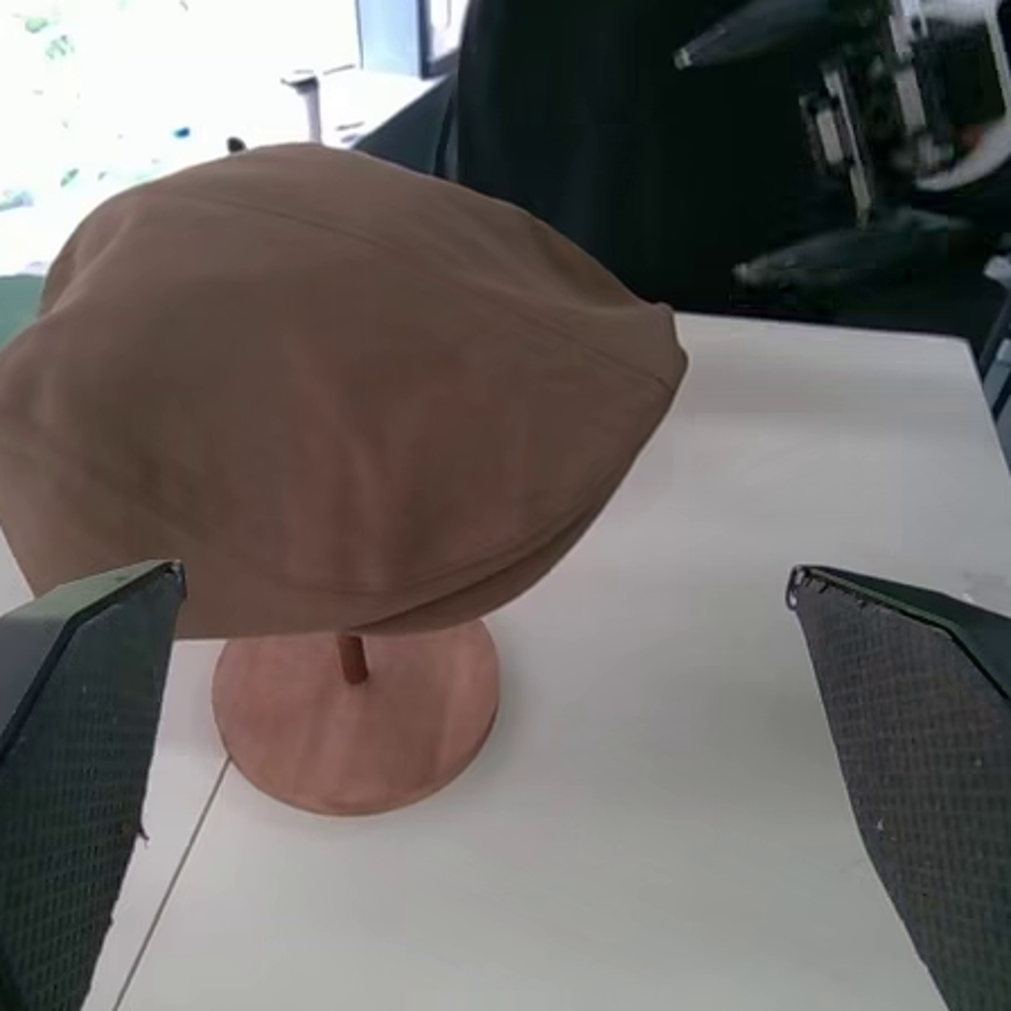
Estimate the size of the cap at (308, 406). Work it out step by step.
True span ≈ 17.2 cm
Edge pixels: (32, 324), (609, 495)
Apparent span = √((609 - 32)² + (495 - 324)²) = 602 px
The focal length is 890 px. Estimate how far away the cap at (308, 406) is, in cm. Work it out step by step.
Distance = focal length × true span / apparent span = 890 × 17.2 / 602 = 25.4 cm
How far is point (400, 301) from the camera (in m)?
0.25
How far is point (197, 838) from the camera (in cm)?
37.9
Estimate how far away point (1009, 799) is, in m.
0.07
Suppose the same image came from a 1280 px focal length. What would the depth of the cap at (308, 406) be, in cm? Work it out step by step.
Distance = focal length × true span / apparent span = 1280 × 17.2 / 602 = 36.6 cm
